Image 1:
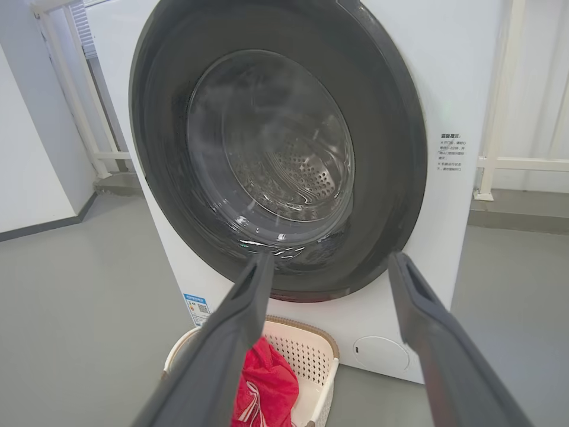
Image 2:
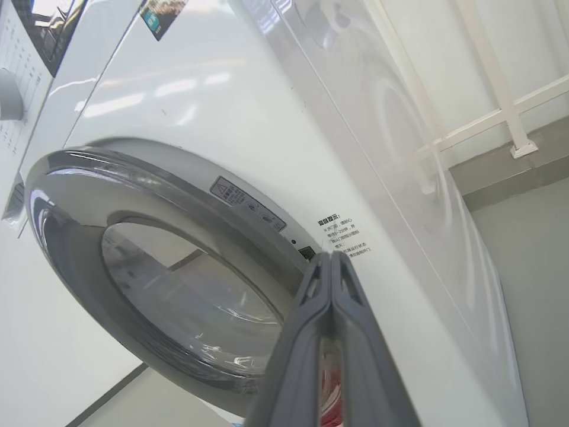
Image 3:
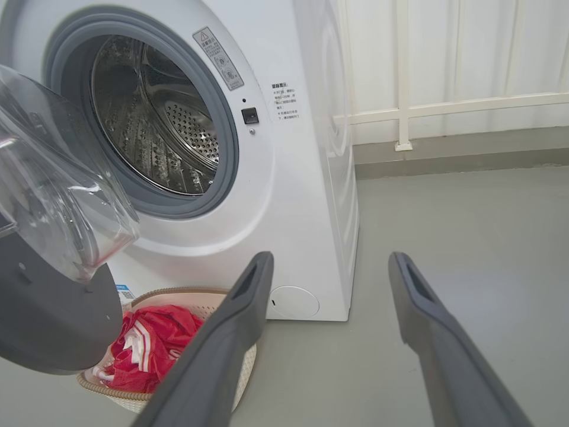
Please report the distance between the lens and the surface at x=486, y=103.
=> I'd estimate 39 inches.
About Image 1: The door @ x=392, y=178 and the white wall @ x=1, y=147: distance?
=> 65 inches
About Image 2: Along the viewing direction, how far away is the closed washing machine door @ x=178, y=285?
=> Close to 19 inches.
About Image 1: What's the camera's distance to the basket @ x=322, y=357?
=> The depth is 21 inches.
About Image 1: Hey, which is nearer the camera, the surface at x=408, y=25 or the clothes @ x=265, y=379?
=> It looks like the surface at x=408, y=25 is nearer.
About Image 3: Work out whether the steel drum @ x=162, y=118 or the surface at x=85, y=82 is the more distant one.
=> The steel drum @ x=162, y=118 is the farther one.
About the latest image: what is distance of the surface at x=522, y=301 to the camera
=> Roughly 21 inches from the viewpoint.
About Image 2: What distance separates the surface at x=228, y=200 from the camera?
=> Its depth is about 10 inches.
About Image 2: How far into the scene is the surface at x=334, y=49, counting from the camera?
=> About 11 inches.
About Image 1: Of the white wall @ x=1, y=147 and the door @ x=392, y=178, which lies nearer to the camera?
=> The door.
